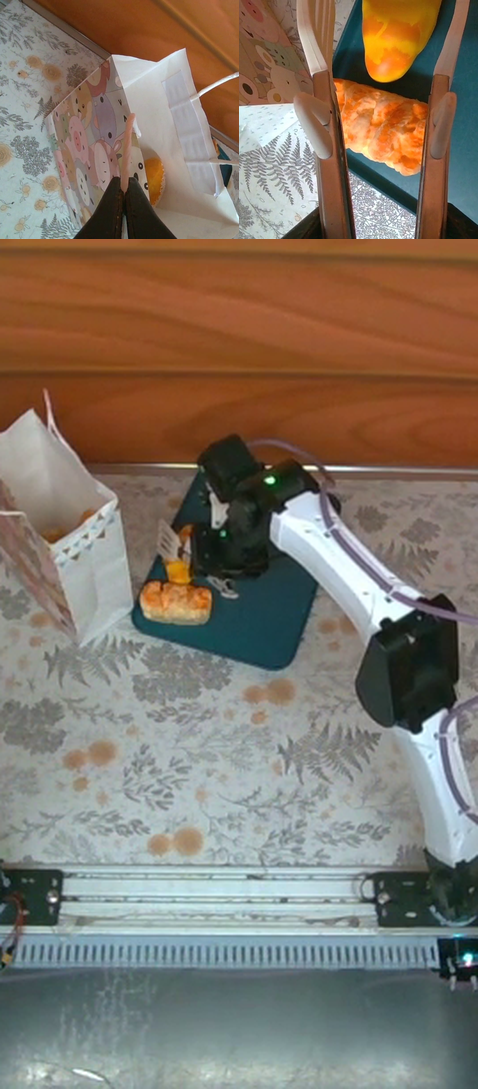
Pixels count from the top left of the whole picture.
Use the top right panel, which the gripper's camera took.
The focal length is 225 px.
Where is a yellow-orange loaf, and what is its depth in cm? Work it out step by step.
Position in the image: (393, 46)
Endpoints: (363, 41), (427, 41)
Apparent size = 427 - 363 = 64 px
True size ≈ 5.1 cm
Depth = focal length * true size / apparent size = 225 * 5.1 / 64 = 17.9 cm
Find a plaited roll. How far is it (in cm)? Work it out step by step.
Position in the image: (379, 135)
Endpoints: (367, 157), (386, 91)
Apparent size = sqrt((386 - 367)^2 + (157 - 91)^2) = 69 px
True size ≈ 5.6 cm
Depth = focal length * true size / apparent size = 225 * 5.6 / 69 = 18.3 cm
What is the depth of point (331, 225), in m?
0.074
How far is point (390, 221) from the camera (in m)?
0.241
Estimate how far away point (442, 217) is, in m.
0.076
